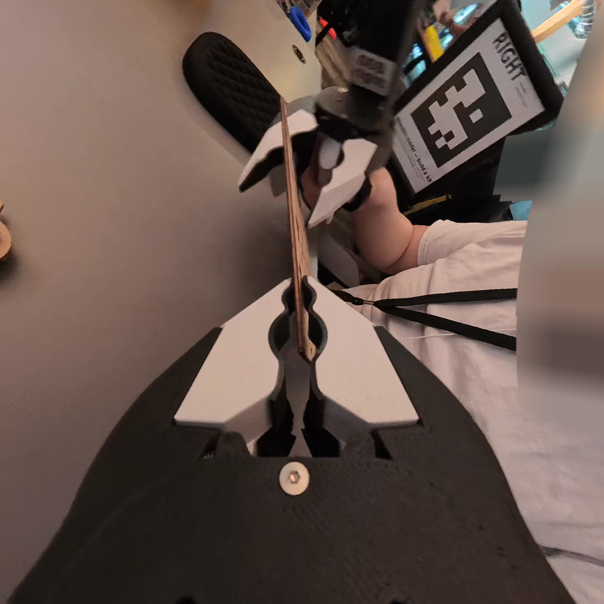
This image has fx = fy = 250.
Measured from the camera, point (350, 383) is 7.4 cm away.
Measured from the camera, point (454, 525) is 4.4 cm away.
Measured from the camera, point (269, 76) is 38.0 cm away.
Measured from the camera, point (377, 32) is 19.4 cm away.
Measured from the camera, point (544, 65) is 46.8 cm away.
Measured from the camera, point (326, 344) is 8.7 cm away.
